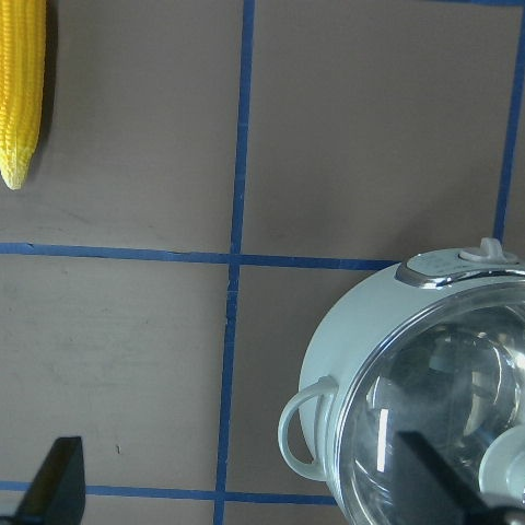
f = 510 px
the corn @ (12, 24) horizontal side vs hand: Left
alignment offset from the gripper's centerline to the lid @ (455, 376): Right 20.8 centimeters, down 6.5 centimeters
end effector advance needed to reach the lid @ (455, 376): 26.0 centimeters
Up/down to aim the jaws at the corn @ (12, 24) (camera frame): Up
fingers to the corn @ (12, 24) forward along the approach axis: 26.6 centimeters
